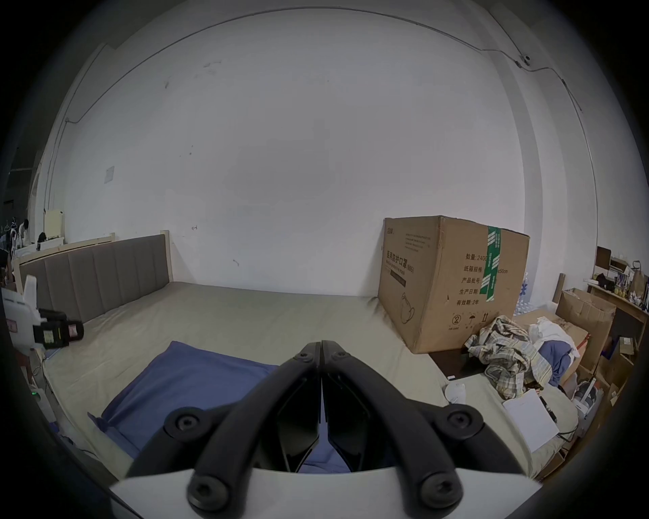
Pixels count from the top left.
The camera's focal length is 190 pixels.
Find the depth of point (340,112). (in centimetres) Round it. 98 cm
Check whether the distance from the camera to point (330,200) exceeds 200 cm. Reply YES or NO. NO
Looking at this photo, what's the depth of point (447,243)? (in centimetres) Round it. 53 cm
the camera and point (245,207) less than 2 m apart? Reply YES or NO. YES
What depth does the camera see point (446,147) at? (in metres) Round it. 0.99 m
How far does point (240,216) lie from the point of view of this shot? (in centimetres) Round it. 112 cm
